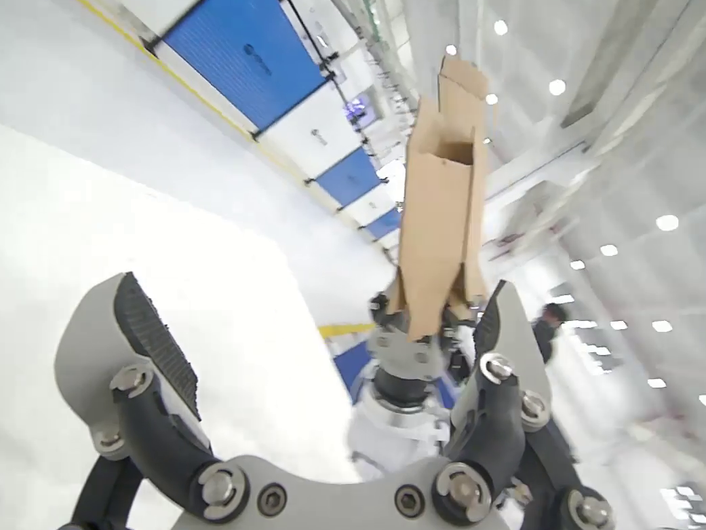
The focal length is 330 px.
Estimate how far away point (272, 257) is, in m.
0.749
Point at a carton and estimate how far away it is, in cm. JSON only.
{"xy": [437, 226], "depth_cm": 23.9}
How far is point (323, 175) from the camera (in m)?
4.771
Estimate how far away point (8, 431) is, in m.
0.202
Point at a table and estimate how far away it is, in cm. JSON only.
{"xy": [52, 247], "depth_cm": 30.1}
